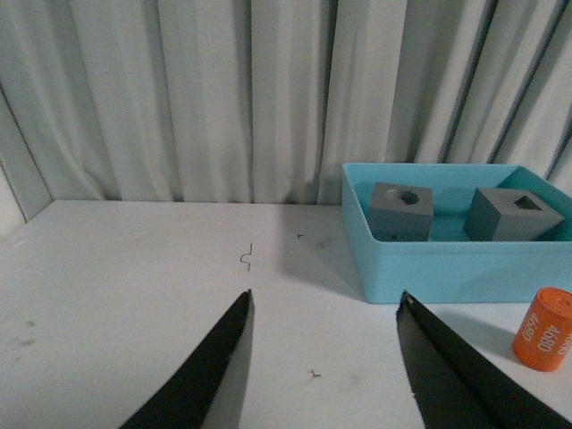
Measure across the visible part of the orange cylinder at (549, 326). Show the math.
Physical size ≈ 9.0 cm
Opposite edges: (530, 367), (567, 291)
Size in pixels = sqrt((567 - 530)^2 + (367 - 291)^2) = 85 px
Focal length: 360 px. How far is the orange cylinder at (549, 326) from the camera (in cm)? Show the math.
Distance = focal length * physical size / size in pixels = 360 * 9.0 / 85 = 38.1 cm
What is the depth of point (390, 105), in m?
0.57
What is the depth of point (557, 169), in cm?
65.1
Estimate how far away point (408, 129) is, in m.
0.61
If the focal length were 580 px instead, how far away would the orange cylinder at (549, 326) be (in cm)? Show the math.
Distance = focal length * physical size / size in pixels = 580 * 9.0 / 85 = 61.4 cm
